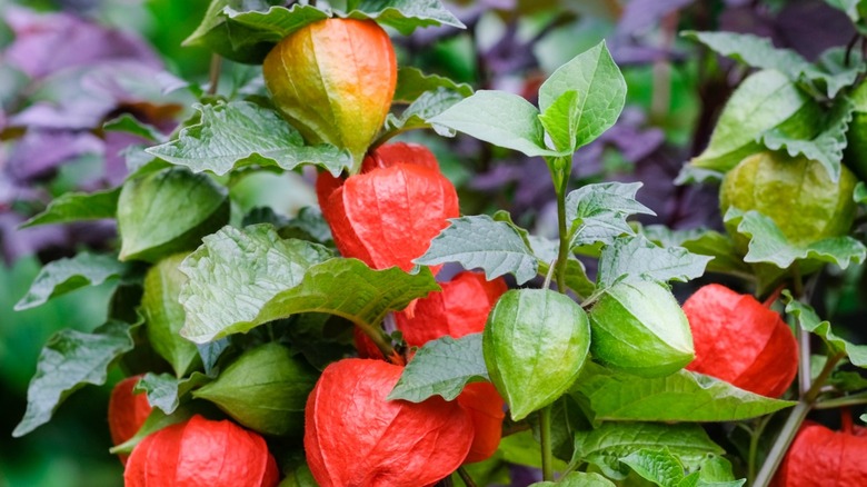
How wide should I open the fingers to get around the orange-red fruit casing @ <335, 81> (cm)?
4.8 cm
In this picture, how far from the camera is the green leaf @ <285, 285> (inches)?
20.3 in
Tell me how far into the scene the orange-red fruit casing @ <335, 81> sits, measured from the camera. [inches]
21.1 in
